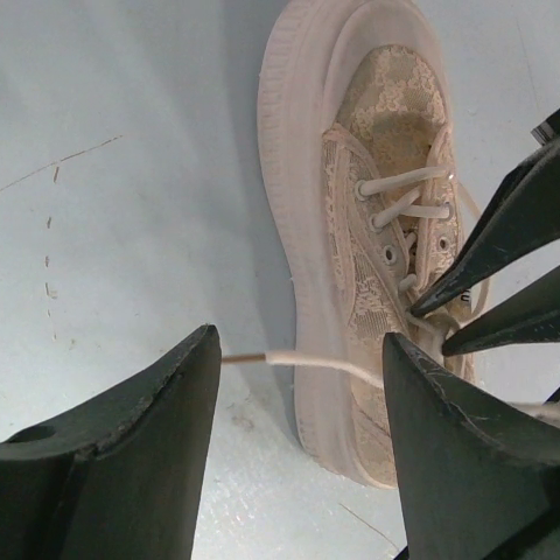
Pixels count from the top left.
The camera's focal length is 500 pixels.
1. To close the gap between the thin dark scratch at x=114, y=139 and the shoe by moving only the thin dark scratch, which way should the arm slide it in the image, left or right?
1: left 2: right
2
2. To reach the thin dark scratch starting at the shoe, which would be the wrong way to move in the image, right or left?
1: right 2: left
1
